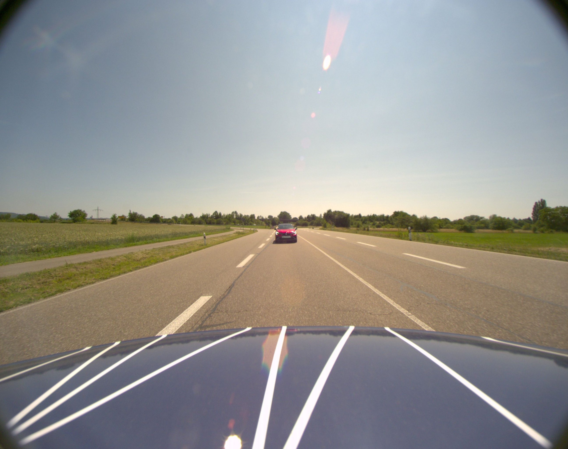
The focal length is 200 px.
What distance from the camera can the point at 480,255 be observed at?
8.79 metres

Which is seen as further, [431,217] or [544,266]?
[431,217]

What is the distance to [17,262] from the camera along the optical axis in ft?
30.7

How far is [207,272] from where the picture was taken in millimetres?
7300

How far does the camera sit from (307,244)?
50.0 ft

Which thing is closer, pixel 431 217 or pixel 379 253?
pixel 379 253

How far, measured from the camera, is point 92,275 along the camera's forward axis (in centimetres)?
775

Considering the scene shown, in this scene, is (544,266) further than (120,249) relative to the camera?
No

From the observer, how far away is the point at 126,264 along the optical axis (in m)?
9.80

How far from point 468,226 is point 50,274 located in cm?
9943

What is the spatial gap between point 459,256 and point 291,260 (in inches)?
288

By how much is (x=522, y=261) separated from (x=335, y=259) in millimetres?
6787

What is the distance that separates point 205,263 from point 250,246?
595 cm

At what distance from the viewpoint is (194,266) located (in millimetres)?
8333

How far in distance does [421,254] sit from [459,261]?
1676 millimetres

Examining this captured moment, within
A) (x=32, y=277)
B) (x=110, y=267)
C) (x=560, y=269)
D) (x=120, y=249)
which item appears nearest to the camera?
(x=560, y=269)

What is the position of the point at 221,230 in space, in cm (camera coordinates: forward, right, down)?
(4520, -1415, 130)

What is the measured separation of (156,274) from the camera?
7186 mm

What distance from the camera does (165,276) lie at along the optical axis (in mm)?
6931

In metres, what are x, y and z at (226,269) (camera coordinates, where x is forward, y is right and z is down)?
(7.67, -2.22, 1.73)

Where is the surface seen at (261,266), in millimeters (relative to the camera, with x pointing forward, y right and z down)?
(7956, -907, 1675)

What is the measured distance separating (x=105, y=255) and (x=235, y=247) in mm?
7544

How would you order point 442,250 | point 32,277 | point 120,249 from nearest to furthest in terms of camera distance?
point 32,277 → point 442,250 → point 120,249
